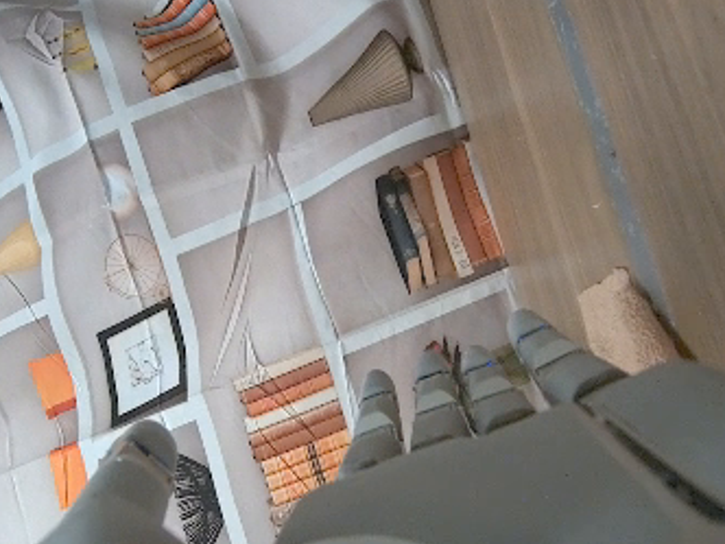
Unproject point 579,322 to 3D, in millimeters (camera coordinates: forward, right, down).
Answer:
(337, 150, 33)

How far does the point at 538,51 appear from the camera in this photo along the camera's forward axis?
0.990 feet

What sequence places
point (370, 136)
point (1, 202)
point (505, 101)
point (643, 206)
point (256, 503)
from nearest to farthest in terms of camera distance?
point (643, 206)
point (505, 101)
point (256, 503)
point (370, 136)
point (1, 202)

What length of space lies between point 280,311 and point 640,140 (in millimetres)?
383

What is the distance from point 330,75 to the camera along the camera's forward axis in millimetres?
573

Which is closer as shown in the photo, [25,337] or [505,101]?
[505,101]

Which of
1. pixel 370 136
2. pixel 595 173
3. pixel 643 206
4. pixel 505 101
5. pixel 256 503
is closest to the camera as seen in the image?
pixel 643 206

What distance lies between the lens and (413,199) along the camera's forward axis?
52.3 cm

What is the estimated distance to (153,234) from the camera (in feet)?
1.82

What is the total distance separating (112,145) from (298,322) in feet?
0.94

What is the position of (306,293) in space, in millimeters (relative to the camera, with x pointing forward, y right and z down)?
(523, -60, 23)

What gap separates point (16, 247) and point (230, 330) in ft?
0.93

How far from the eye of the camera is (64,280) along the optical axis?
55.3 cm

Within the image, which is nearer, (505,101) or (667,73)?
(667,73)

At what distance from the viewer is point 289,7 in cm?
59.4

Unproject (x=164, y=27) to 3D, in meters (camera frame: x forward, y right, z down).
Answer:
(0.615, -0.241, -0.271)

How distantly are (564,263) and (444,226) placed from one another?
0.19 m

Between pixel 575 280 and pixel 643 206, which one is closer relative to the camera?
pixel 643 206

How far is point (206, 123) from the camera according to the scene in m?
0.57

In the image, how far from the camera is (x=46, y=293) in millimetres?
553

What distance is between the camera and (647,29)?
0.638 feet

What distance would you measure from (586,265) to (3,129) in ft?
2.20

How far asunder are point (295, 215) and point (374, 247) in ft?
0.32
